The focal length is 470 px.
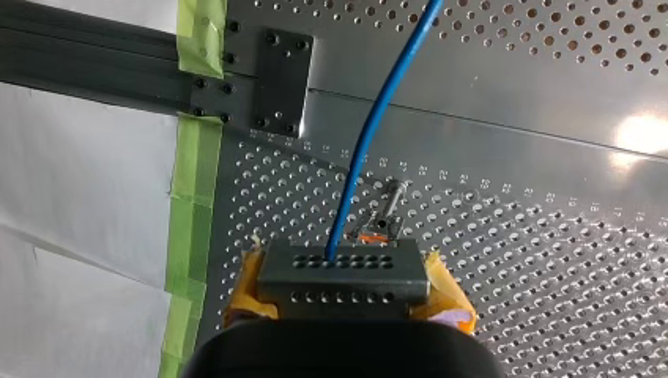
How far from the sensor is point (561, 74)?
0.419 metres

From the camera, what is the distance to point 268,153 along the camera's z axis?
497mm

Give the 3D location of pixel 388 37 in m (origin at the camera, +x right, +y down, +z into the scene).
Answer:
(0.049, -0.154, 0.443)

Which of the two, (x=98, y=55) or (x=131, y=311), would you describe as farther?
(x=131, y=311)

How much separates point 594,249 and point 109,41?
0.536m

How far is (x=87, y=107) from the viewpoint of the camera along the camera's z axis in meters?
0.532

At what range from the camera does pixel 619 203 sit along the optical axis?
1.427 feet

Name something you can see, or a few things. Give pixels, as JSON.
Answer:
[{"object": "orange-tipped clip", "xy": [386, 211]}, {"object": "connector", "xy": [342, 265]}]

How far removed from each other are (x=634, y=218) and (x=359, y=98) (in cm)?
27.6

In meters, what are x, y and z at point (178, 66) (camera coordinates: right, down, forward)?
(-0.165, -0.142, 0.500)

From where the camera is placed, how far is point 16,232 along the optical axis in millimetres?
606

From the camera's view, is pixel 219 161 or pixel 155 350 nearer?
pixel 219 161

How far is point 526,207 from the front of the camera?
45.4 centimetres

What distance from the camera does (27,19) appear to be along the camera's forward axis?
526mm

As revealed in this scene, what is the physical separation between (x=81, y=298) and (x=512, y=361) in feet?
1.711

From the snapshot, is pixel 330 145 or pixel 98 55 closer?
pixel 330 145

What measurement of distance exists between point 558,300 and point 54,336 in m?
0.628

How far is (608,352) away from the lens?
47.0 centimetres
